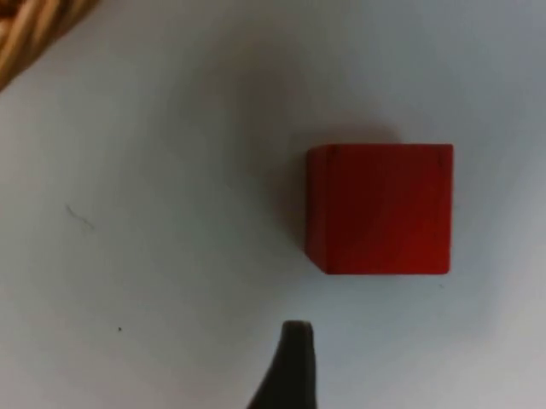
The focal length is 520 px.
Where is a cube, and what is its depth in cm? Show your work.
Position in the image: (380, 210)
Opposite edges: (379, 144), (379, 273)
Size in pixels = 273 − 144 = 129 px
Actual size ≈ 4.7 cm
Depth = focal length × actual size / size in pixels = 520 × 4.7 / 129 = 18.9 cm
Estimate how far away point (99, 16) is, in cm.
22.5
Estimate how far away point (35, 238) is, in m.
0.229
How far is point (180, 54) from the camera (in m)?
0.229
